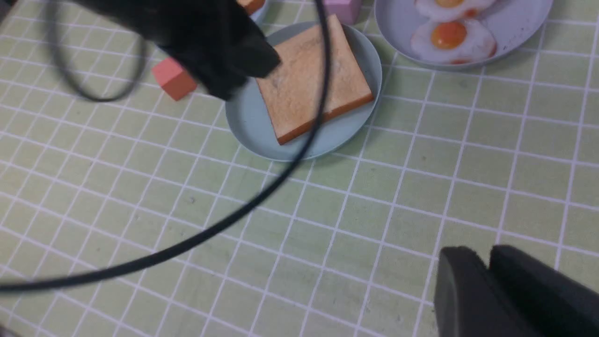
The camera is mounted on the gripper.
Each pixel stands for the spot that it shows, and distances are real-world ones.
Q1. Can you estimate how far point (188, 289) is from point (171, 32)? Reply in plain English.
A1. The real-world distance between point (171, 32) and point (188, 289) is approximately 0.282 m.

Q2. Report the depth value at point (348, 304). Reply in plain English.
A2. The image puts point (348, 304) at a depth of 0.393 m.

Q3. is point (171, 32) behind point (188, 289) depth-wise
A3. No.

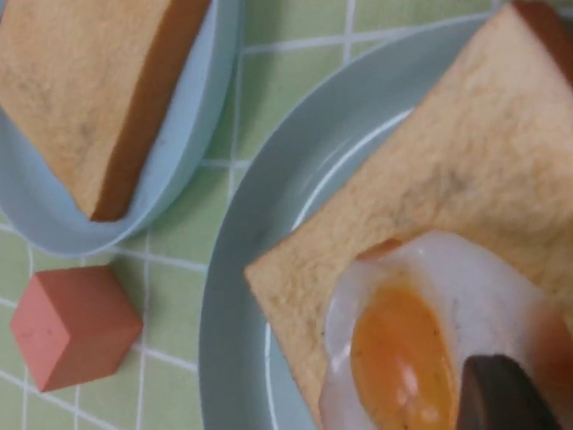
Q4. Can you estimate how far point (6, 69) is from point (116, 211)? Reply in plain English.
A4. The real-world distance between point (116, 211) and point (6, 69) is approximately 0.101 m.

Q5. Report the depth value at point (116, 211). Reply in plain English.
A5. The image puts point (116, 211) at a depth of 0.289 m.

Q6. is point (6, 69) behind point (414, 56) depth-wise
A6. Yes.

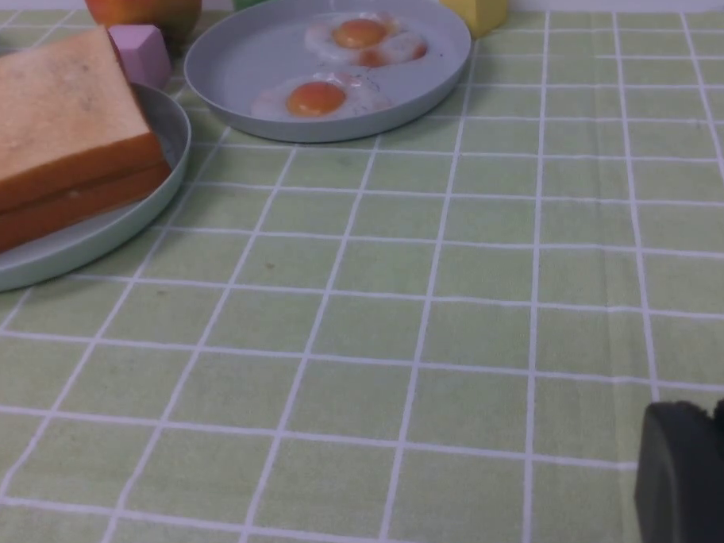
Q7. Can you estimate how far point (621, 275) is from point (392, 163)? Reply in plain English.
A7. The real-world distance between point (392, 163) and point (621, 275) is approximately 0.149 m.

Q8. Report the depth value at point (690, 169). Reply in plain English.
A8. The image puts point (690, 169) at a depth of 0.375 m.

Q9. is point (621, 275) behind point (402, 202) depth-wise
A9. No.

